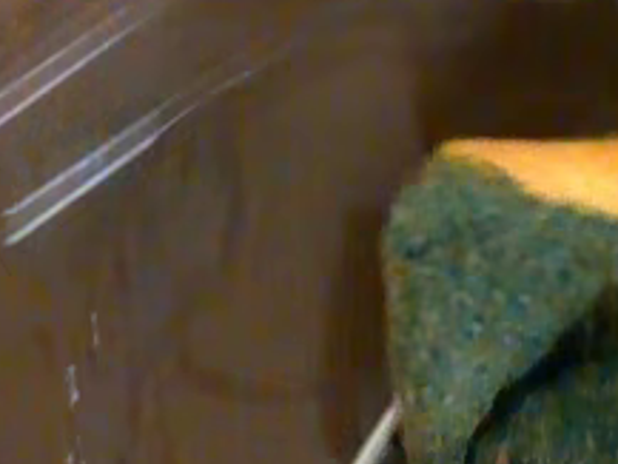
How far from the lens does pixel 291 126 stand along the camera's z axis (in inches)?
5.14

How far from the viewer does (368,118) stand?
0.13 meters

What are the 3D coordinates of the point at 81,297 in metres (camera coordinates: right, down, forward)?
(-0.032, 0.009, 0.144)

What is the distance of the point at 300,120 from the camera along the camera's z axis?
130mm

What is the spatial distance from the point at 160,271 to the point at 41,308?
19 mm

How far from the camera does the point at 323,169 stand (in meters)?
0.13

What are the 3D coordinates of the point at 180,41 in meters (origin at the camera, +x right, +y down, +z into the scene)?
(-0.017, -0.027, 0.132)

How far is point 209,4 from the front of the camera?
130 mm

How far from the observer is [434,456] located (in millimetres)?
74

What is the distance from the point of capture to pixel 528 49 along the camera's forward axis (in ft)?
0.39

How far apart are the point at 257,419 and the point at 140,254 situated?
0.096ft

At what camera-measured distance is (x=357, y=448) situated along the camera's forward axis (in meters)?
0.14

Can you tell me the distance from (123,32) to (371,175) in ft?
0.13

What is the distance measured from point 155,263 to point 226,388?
0.068ft

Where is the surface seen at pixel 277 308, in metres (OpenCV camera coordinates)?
(-0.004, 0.011, 0.136)

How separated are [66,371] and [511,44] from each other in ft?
0.27

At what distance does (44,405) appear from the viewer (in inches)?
5.85
